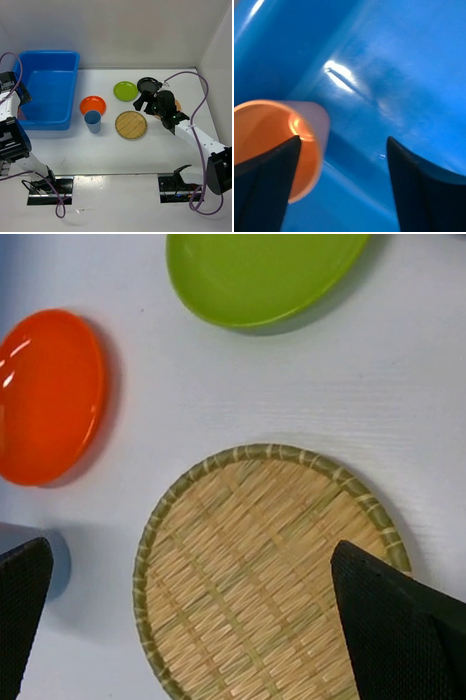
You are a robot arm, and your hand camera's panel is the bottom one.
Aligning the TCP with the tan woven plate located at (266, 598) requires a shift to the right.
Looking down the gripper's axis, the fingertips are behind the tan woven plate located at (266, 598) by 6 cm.
